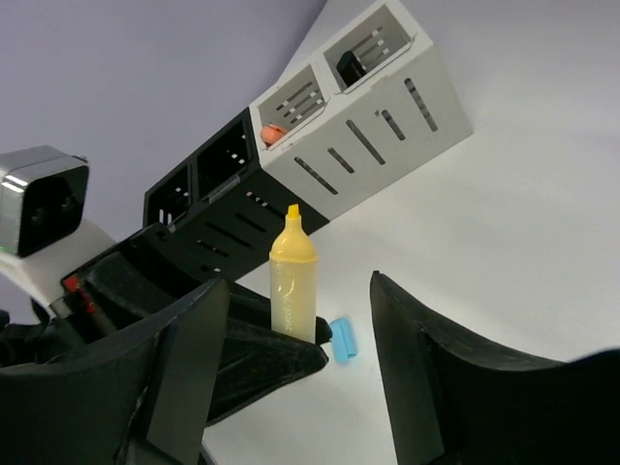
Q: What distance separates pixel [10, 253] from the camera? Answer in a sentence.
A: The distance from the camera to pixel [10, 253] comes out to 17.3 cm.
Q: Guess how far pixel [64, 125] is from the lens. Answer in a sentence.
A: From the viewpoint of this photo, pixel [64, 125] is 51.9 cm away.
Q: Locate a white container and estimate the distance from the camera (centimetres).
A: [387, 126], 37.0 cm
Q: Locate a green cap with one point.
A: I can't tell, because I don't see any green cap.
